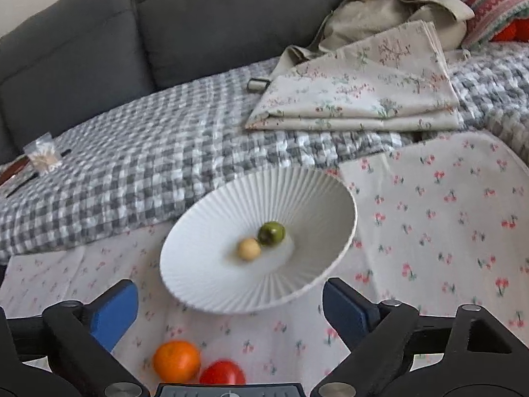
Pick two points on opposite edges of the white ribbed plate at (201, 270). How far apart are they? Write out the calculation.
Physical span ≈ 20.9 cm
Edges: (168, 288), (351, 194)
Apparent span = √((351 - 168)² + (288 - 194)²) = 206 px
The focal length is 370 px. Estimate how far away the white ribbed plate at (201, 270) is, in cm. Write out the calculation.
Distance from the camera = focal length × physical span / apparent span = 370 × 20.9 / 206 = 37.5 cm
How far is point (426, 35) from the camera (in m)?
0.479
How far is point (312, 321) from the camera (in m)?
0.309
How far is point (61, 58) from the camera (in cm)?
99.6
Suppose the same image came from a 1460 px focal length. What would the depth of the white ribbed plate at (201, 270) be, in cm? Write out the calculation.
Distance from the camera = focal length × physical span / apparent span = 1460 × 20.9 / 206 = 148.1 cm
